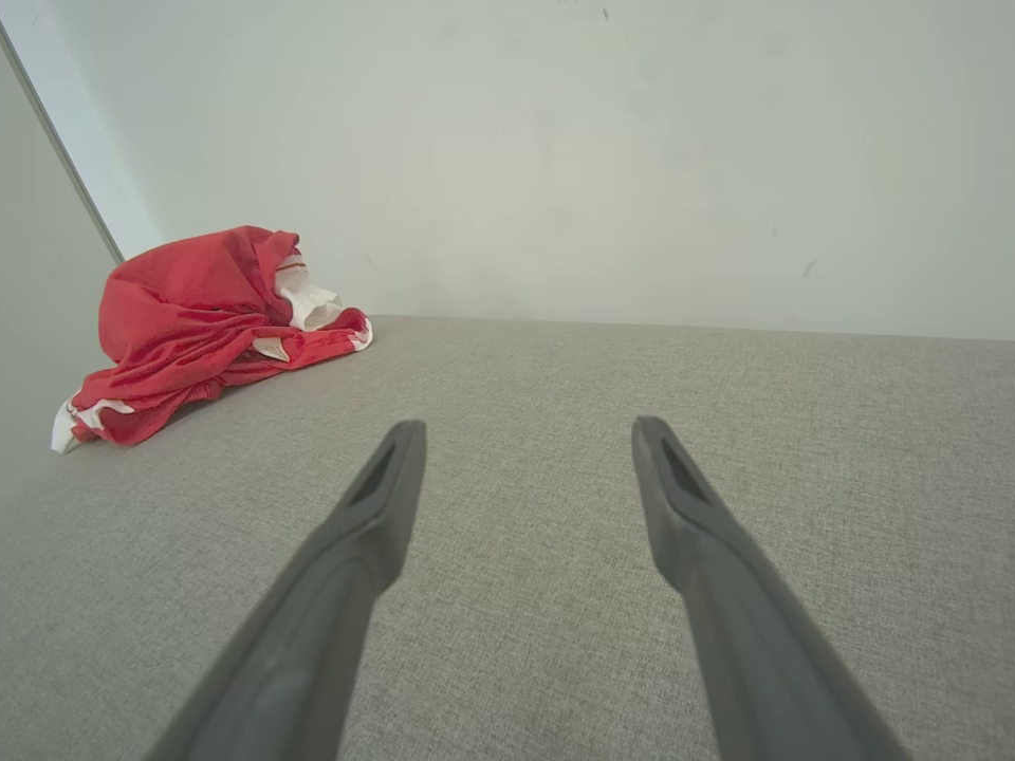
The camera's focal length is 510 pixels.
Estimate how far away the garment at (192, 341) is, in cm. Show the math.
Physical span ≈ 14.4 cm
Edges: (154, 250), (216, 397)
Span in pixels = √((216 - 154)² + (397 - 250)²) = 160 px
Distance from the camera = focal length × physical span / span in pixels = 510 × 14.4 / 160 = 45.9 cm
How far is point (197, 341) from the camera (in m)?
0.422
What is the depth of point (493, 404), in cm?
34.2
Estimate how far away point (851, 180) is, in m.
0.451
